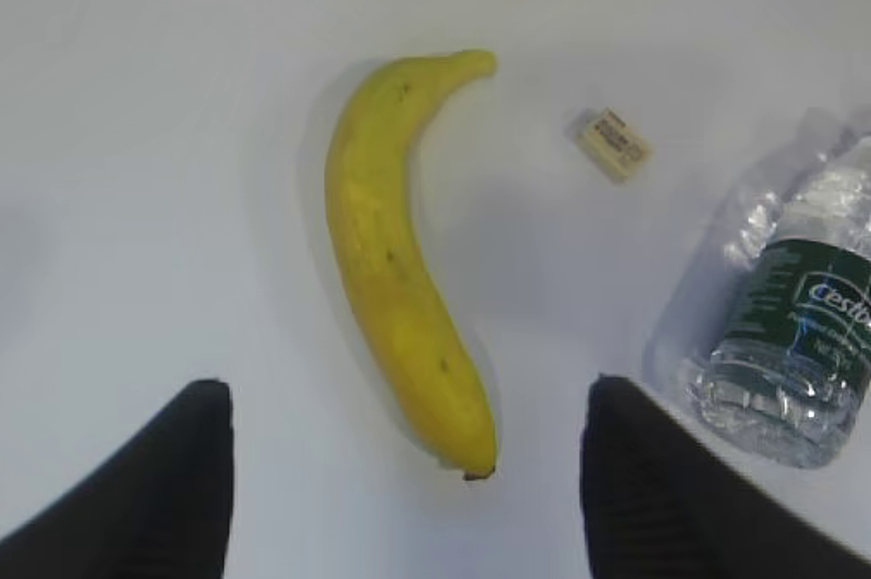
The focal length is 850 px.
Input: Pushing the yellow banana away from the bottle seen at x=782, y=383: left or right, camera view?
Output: left
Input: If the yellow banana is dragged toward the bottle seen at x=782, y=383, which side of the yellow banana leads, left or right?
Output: right
